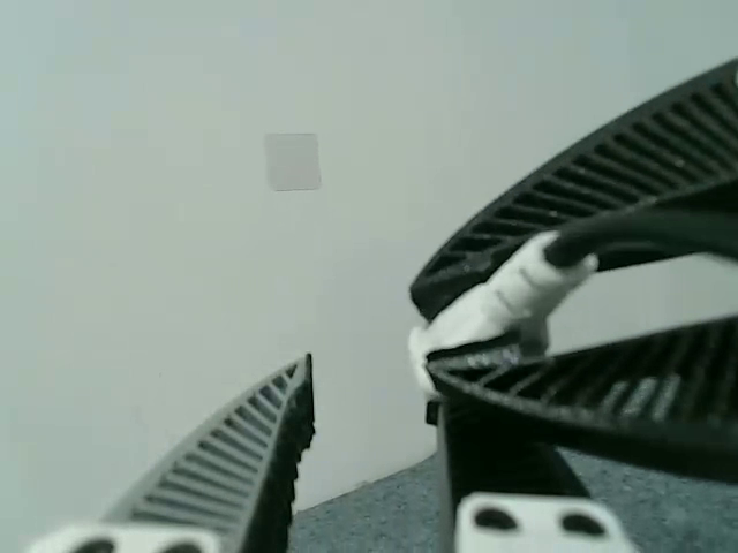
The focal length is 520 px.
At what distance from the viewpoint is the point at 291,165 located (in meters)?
0.524

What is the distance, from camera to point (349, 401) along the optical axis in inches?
21.67

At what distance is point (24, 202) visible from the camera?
426mm

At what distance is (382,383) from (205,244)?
9.28 inches

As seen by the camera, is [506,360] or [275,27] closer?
[506,360]

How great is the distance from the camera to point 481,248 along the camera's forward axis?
0.325 feet

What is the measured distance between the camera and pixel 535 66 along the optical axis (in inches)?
25.39

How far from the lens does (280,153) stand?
20.46 inches

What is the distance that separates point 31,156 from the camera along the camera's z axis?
42.9cm

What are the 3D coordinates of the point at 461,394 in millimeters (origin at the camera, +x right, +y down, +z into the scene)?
(16, 20, 89)

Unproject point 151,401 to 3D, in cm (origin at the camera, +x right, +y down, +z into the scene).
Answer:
(-19.2, 11.2, 46.8)

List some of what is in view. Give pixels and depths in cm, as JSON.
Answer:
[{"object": "held plug", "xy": [496, 302], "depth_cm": 9.1}]

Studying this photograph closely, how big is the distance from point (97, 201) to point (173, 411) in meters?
0.198

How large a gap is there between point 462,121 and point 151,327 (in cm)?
40.5

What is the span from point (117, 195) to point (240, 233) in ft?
0.362

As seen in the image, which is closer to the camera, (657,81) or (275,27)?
(275,27)

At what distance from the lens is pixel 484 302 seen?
3.64 inches

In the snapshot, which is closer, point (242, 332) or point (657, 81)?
point (242, 332)
